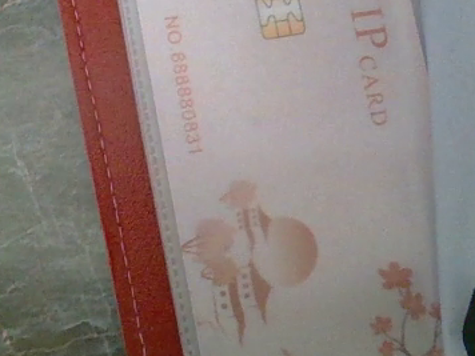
Move the jaws to point at the pinkish credit card at 300,184: how far each way? A rough figure will do. Tell me briefly.
Just 2 centimeters right and 1 centimeter up.
